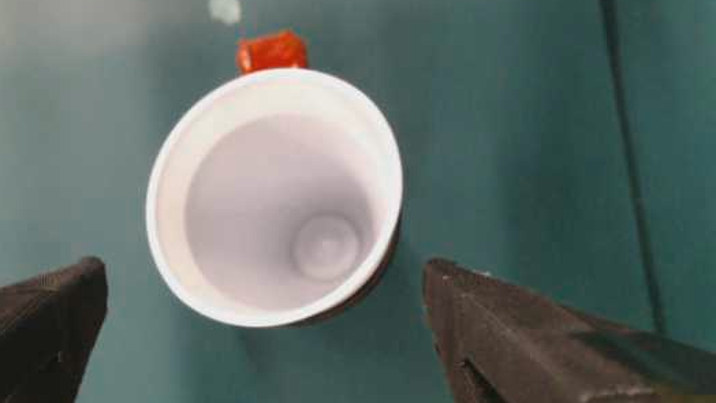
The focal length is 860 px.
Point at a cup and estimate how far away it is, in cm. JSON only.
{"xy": [276, 194], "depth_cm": 30.3}
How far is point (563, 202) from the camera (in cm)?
33.1
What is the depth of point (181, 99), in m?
0.338
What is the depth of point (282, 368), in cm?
32.9
